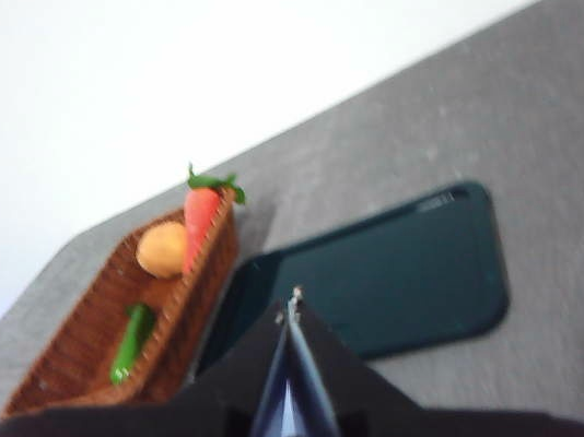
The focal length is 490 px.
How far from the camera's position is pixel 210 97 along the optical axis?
812 mm

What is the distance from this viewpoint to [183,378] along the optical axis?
0.445 meters

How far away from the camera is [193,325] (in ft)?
1.512

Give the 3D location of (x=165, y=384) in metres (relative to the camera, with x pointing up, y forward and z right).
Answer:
(-0.138, 0.410, -0.105)

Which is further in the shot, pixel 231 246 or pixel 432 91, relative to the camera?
pixel 432 91

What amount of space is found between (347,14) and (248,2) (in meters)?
0.142

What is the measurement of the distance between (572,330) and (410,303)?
107 mm

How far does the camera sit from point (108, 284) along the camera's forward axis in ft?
1.919

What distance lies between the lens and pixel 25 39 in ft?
2.665

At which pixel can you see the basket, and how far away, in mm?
(73, 362), 523 mm

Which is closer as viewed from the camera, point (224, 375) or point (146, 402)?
point (224, 375)

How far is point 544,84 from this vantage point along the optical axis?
18.94 inches

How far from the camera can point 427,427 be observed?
0.056m

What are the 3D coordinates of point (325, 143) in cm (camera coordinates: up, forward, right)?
(10.3, 67.6, 4.6)

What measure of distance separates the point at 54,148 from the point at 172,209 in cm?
28.9

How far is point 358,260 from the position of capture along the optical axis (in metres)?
0.432

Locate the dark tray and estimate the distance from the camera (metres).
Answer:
[389, 273], 0.395 metres

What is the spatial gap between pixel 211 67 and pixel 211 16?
77 mm

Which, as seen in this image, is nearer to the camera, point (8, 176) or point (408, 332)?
point (408, 332)
